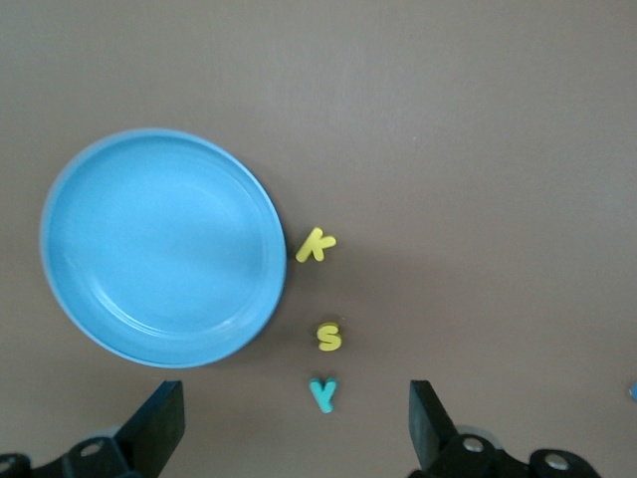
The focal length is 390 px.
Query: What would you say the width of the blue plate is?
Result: 20.0 cm.
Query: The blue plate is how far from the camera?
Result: 33.4 cm.
